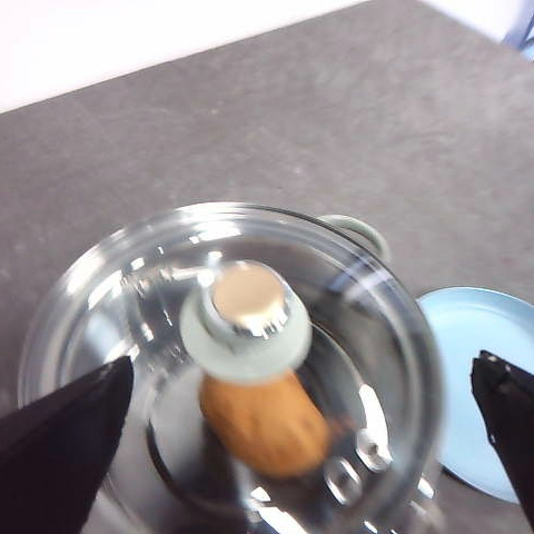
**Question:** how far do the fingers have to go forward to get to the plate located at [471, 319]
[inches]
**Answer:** About 13.5 in

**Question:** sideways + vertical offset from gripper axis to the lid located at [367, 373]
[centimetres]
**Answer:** 4.6 cm to the right, 13.4 cm down

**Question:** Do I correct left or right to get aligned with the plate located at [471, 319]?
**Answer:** Right

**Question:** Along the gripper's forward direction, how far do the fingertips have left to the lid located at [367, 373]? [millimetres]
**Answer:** About 210 mm

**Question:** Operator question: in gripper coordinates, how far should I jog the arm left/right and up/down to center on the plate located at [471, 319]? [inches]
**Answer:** 6.6 in to the right, 6.1 in down

